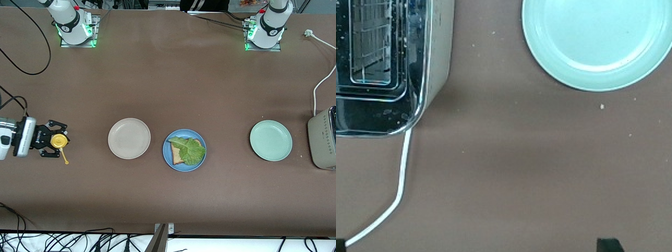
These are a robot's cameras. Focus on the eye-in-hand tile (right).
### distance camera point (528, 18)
About 52.6 cm from the camera.

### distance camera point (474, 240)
About 64.3 cm from the camera.

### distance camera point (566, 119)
About 58.4 cm from the camera.

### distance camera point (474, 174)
About 61.0 cm from the camera.

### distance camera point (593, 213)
About 62.7 cm from the camera.

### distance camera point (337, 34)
About 37.1 cm from the camera.

